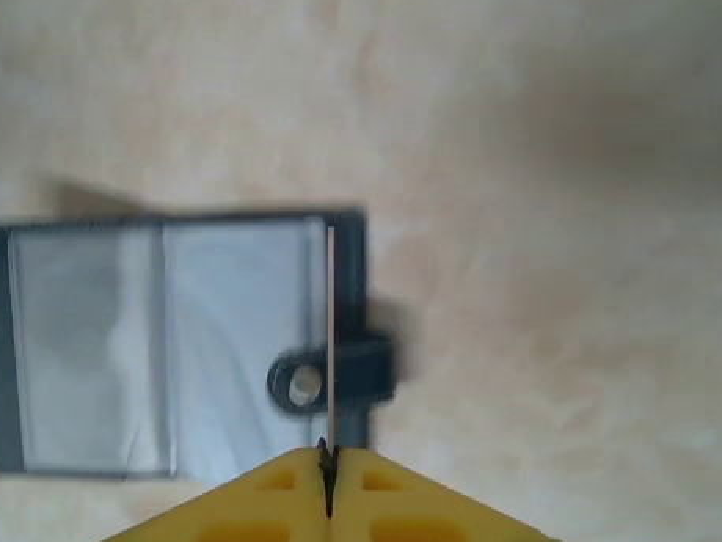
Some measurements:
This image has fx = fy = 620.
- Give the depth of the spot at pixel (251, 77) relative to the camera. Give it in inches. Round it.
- About 9 inches from the camera.
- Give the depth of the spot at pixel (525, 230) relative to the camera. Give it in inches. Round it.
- About 8 inches from the camera.
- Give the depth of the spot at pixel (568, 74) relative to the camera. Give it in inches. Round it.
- About 7 inches from the camera.
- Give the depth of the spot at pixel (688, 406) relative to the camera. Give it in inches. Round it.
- About 7 inches from the camera.
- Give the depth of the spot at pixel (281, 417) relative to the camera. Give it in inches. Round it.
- About 9 inches from the camera.
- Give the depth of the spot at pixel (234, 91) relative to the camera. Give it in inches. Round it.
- About 9 inches from the camera.
